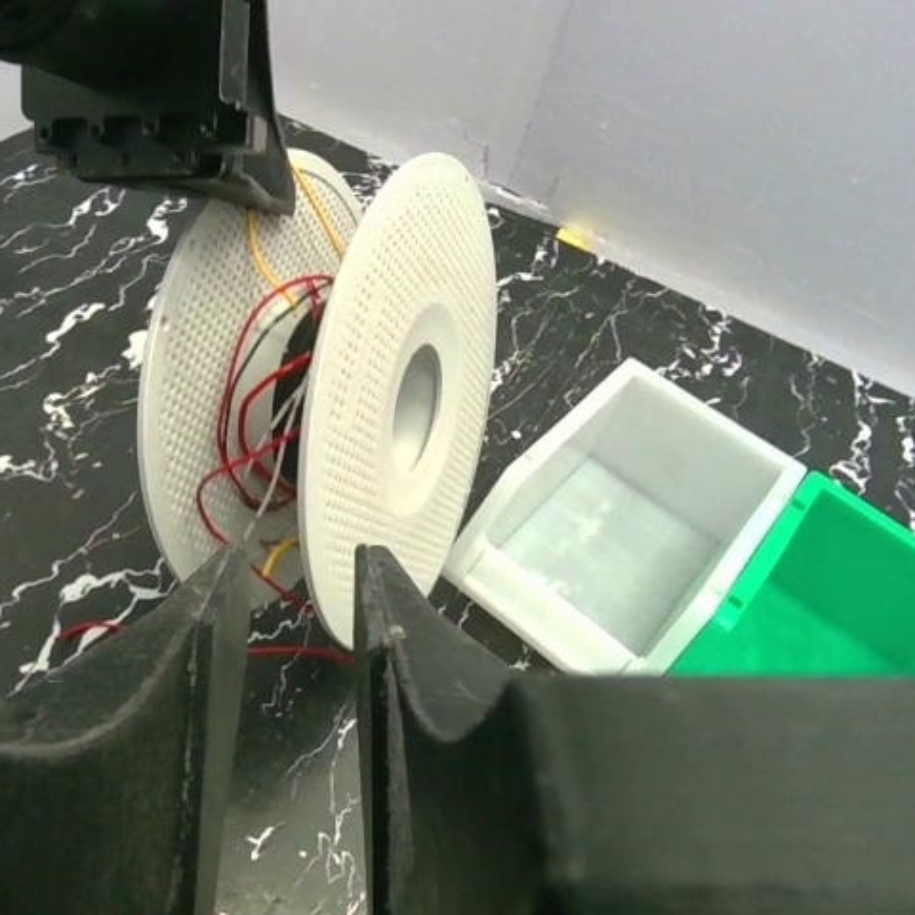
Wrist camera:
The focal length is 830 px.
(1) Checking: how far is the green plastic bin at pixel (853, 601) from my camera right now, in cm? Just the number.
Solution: 47.7
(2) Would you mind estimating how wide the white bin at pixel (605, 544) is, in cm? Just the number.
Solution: 12.0
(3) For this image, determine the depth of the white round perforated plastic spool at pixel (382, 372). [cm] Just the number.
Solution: 29.5
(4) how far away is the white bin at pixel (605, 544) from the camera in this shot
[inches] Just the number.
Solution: 20.0
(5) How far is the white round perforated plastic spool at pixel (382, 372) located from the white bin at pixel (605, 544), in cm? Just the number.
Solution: 27.3
